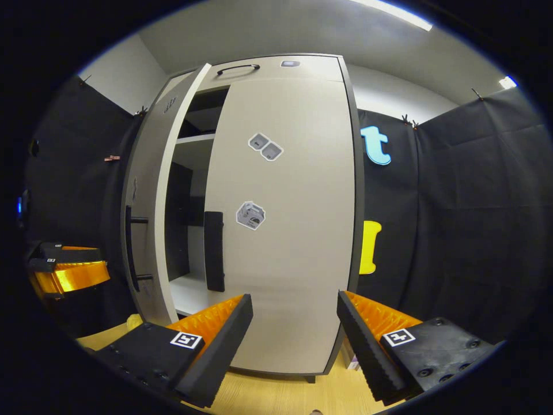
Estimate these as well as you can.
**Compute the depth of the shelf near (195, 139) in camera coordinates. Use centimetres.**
Approximately 36.5 centimetres

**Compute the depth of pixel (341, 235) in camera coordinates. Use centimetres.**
Approximately 26.2 centimetres

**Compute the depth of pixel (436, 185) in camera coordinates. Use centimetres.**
Approximately 67.3 centimetres

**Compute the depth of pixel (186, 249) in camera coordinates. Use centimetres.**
Approximately 59.3 centimetres

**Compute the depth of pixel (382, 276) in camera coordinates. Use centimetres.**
Approximately 74.1 centimetres

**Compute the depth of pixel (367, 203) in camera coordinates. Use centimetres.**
Approximately 79.0 centimetres

